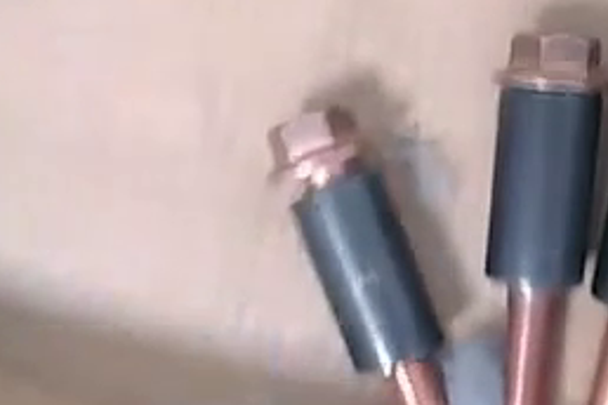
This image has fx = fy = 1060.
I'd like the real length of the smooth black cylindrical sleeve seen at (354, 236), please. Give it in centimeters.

Around 3.5 centimeters, longest side.

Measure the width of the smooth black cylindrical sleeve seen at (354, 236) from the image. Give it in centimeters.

Best guess: 1.7 centimeters.

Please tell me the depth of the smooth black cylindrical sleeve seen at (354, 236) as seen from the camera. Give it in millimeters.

Around 191 millimeters.

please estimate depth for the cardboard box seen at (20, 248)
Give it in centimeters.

I'd estimate 21.3 centimeters.

